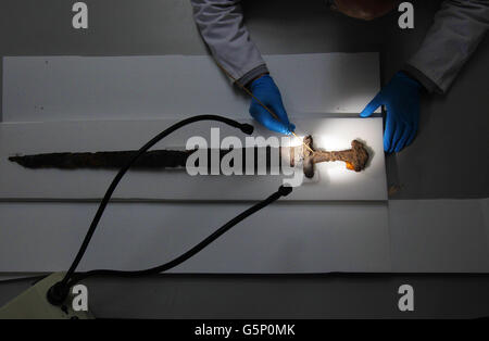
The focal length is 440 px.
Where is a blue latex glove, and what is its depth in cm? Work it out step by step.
Pixel: (398, 111)
Edges: (396, 151), (400, 72)
Span in the image = √((400 − 396)² + (151 − 72)²) = 79 px
Actual span ≈ 17.5 cm
Distance from the camera = focal length × actual span ÷ span in the image = 440 × 17.5 ÷ 79 = 97.5 cm
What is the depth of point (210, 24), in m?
0.964
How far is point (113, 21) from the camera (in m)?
1.042
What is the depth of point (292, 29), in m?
1.017
